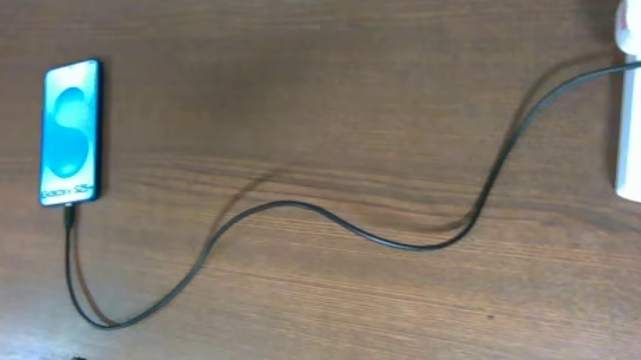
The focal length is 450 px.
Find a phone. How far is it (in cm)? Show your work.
Pixel: (72, 89)
Edge pixels: (68, 202), (73, 63)
Span in pixels = √((73 - 68)² + (202 - 63)²) = 139 px
Physical span ≈ 15.5 cm
Distance = focal length × physical span / span in pixels = 450 × 15.5 / 139 = 50.2 cm
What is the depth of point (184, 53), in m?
0.466
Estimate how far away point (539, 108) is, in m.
0.359
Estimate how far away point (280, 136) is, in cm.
42.2
